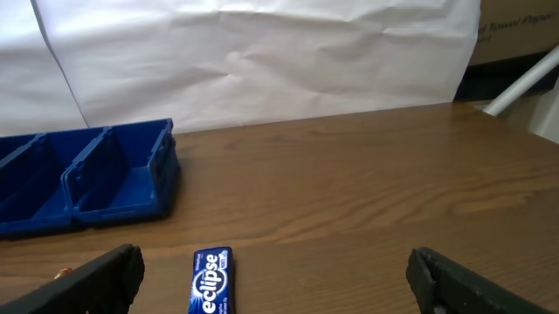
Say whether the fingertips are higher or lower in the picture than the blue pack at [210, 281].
Higher.
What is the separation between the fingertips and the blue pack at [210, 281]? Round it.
8 inches.
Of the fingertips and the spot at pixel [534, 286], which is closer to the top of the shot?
The fingertips.
